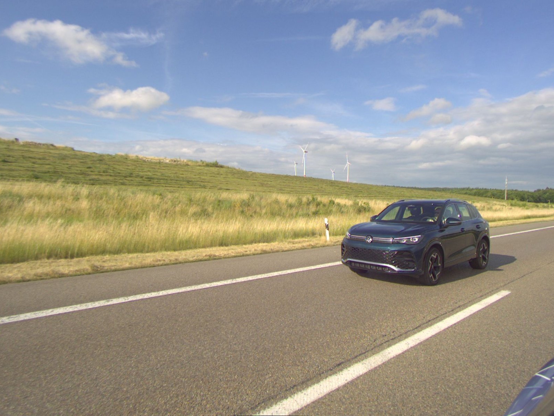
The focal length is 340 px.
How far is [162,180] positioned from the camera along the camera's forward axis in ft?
145

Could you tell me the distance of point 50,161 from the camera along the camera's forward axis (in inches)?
1756

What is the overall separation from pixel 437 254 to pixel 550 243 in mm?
10412

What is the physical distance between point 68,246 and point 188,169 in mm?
55582

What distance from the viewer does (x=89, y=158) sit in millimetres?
55347

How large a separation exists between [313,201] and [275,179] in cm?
2905

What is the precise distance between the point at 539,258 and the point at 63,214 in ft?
73.8

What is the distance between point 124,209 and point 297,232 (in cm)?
1239

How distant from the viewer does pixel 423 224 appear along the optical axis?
22.6 feet

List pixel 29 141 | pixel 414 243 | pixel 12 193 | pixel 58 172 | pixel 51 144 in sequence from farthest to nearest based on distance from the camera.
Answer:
pixel 51 144
pixel 29 141
pixel 58 172
pixel 12 193
pixel 414 243

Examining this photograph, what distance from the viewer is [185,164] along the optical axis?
78930 mm

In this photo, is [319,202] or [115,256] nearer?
[115,256]

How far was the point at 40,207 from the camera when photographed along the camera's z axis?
18659 mm

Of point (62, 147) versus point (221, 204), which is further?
point (62, 147)

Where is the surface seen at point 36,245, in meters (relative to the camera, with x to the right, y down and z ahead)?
(-7.05, 1.07, 9.95)

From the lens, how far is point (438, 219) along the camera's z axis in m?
7.06

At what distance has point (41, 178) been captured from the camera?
1315 inches

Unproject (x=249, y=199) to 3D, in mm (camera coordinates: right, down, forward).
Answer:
(-2896, -825, 36148)

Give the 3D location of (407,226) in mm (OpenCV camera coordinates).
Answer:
(2498, 334, 6651)

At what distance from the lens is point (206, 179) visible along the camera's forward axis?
52973mm

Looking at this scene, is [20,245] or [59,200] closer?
[20,245]

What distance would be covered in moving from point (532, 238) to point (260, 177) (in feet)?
188

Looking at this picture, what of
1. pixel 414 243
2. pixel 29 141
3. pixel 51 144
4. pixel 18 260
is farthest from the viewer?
pixel 51 144
